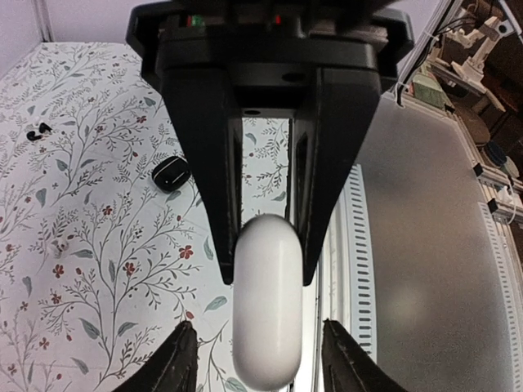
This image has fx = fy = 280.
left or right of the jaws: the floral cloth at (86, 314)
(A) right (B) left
(B)
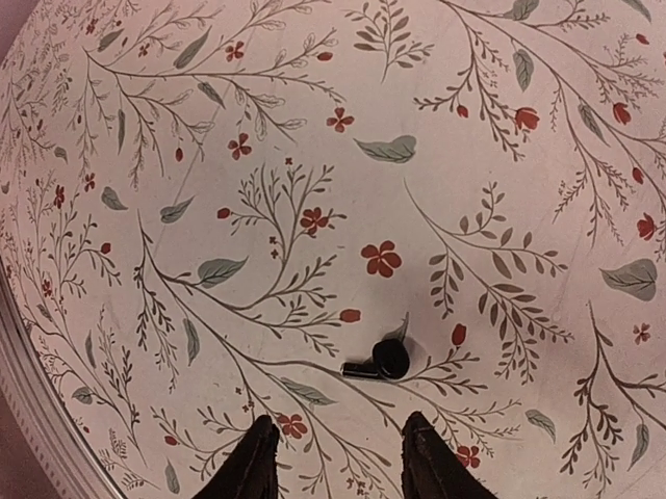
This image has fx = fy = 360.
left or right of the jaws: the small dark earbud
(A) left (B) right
(B)
